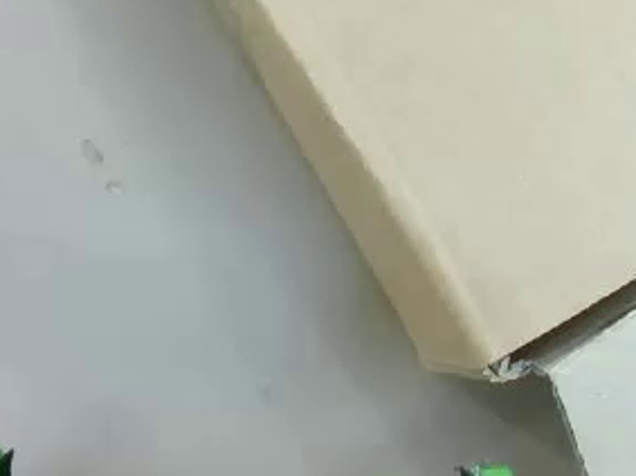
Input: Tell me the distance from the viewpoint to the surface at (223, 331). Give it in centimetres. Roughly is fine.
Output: That's 25 centimetres.
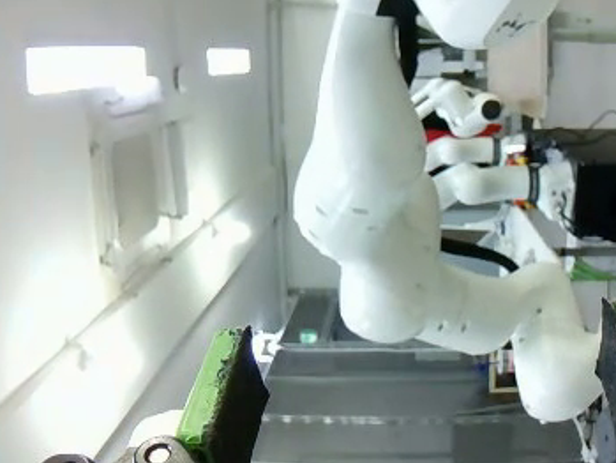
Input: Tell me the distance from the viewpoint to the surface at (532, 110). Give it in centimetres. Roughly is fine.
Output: That's 175 centimetres.
